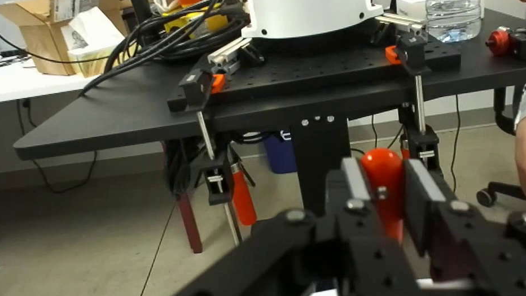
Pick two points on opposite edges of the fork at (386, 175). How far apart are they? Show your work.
Physical span: about 3.3 cm
Opposite edges: (377, 148), (403, 223)
Span in pixels = sqrt((403 - 377)^2 + (223 - 148)^2) = 79 px
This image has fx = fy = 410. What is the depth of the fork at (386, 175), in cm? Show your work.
Distance from the camera = focal length * physical span / span in pixels = 410 * 3.3 / 79 = 17.1 cm
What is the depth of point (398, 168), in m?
0.165
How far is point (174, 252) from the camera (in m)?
1.508
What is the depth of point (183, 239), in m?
1.567
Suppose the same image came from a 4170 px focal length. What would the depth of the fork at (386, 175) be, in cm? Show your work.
Distance from the camera = focal length * physical span / span in pixels = 4170 * 3.3 / 79 = 174.2 cm
